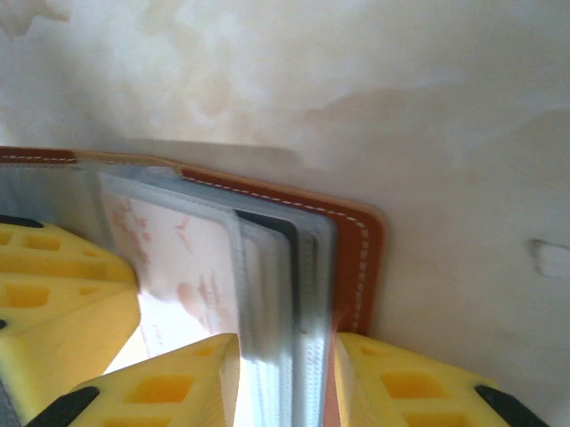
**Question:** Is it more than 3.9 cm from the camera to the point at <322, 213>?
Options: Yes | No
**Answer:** Yes

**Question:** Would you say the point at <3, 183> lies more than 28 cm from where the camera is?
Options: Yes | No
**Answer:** No

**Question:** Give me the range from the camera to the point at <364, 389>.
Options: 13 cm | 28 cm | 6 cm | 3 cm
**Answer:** 6 cm

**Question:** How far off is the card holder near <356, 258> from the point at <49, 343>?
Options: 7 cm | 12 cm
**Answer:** 7 cm

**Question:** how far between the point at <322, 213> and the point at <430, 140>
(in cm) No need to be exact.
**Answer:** 3 cm.

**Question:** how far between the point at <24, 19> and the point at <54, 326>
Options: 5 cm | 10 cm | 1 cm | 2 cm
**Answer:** 10 cm

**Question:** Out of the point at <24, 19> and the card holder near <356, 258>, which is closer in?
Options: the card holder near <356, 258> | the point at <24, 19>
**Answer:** the card holder near <356, 258>

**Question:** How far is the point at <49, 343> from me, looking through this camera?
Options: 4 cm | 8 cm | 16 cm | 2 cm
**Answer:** 8 cm

